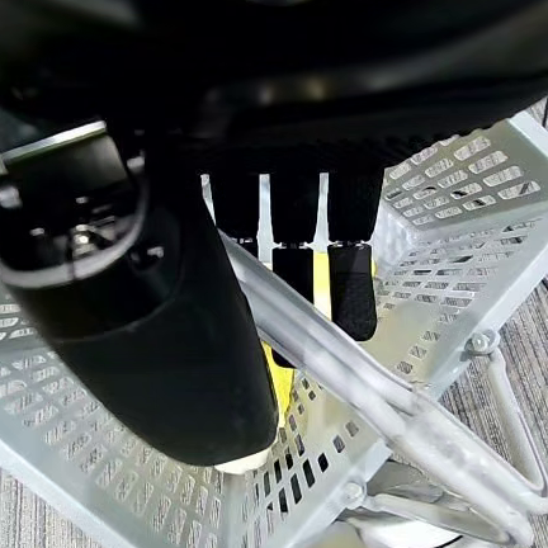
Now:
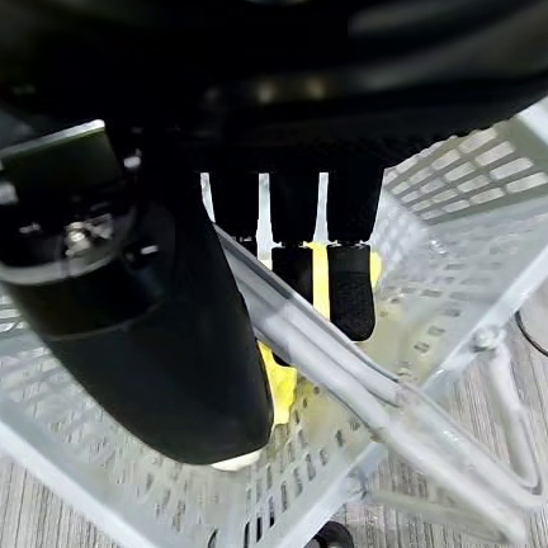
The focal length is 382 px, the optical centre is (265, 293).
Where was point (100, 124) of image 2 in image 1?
on the gripper
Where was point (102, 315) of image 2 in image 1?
on the gripper
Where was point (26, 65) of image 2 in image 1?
on the gripper
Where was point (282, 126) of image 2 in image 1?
on the gripper
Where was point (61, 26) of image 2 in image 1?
on the gripper
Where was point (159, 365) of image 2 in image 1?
on the gripper
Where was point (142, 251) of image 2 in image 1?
on the gripper
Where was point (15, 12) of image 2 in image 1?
on the gripper
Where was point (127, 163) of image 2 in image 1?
on the gripper
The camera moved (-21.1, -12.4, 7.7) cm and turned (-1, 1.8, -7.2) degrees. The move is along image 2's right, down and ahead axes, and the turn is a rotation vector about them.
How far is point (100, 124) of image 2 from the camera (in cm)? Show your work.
In image 1: it moves with the camera, so can't triangulate
Estimated depth ≈ 5.2 cm
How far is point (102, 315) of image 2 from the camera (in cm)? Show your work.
In image 1: it moves with the camera, so can't triangulate
Estimated depth ≈ 5.9 cm
